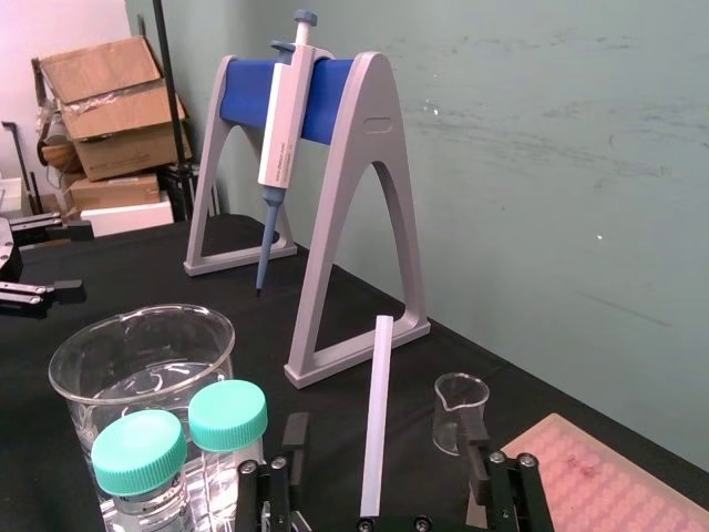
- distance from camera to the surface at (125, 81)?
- Approximately 1.604 m.
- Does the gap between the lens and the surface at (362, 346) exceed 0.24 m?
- Yes.
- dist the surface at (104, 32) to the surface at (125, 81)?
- Approximately 0.966 m.
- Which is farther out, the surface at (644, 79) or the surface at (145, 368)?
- The surface at (644, 79).
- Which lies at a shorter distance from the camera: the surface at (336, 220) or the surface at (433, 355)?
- The surface at (336, 220).
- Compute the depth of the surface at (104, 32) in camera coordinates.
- Approximately 2.254 m.
